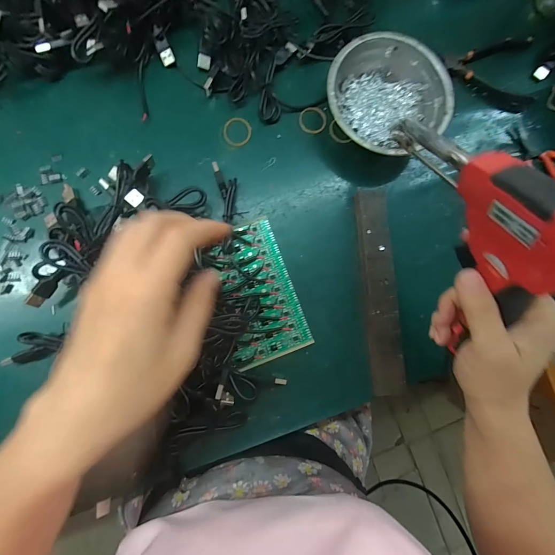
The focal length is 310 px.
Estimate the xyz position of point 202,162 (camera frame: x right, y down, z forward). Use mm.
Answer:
(-80, -122, 325)

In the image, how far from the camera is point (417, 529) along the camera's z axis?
930 mm

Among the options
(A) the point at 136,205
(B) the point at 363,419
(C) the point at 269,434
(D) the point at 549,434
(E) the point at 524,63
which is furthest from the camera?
(D) the point at 549,434

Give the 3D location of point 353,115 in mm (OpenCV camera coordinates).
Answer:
(83, -176, 333)

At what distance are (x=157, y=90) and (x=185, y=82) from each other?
0.030 metres

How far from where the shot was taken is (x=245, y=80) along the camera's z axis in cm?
32.3

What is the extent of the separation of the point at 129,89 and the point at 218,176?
13.4cm

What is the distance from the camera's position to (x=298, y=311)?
319mm

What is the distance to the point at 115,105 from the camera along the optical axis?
12.62 inches

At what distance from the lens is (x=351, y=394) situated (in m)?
0.311

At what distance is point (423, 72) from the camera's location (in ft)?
1.062

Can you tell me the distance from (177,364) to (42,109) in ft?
1.040

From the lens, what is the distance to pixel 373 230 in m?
0.318

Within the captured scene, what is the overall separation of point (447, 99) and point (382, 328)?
24.3 centimetres

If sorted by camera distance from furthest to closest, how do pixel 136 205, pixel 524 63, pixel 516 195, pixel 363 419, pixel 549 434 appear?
pixel 549 434 → pixel 363 419 → pixel 524 63 → pixel 136 205 → pixel 516 195

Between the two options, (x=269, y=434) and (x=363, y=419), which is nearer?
(x=269, y=434)

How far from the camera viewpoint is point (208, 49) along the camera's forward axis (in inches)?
12.73

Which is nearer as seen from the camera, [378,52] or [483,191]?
[483,191]

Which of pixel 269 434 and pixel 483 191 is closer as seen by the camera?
pixel 483 191

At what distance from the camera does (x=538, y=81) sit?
0.360m

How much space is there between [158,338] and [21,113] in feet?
1.027

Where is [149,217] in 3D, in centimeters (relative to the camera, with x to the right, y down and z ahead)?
(-7.6, -3.6, 18.4)

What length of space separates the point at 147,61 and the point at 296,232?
0.779ft
